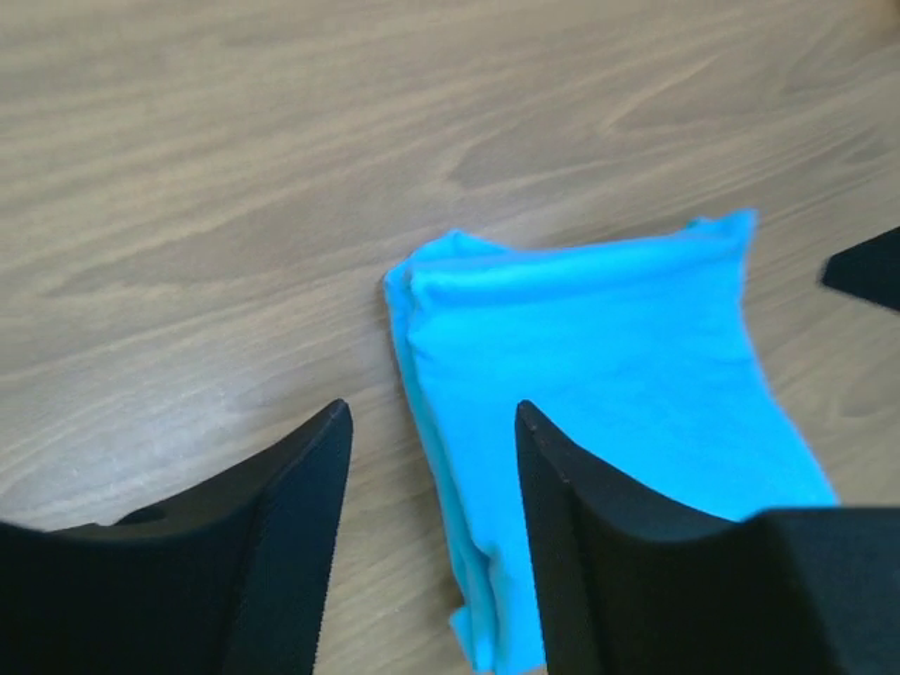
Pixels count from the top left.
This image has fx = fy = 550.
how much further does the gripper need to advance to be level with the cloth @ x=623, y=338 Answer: roughly 98mm
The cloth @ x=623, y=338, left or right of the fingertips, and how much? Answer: right by 92mm
